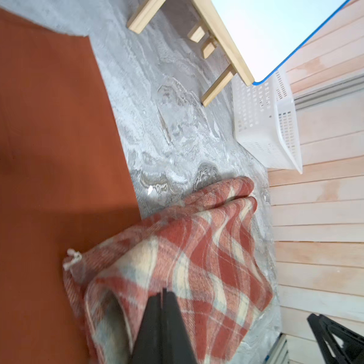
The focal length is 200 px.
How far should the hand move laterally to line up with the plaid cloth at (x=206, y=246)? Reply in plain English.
Roughly 6.0cm to the right for the plaid cloth at (x=206, y=246).
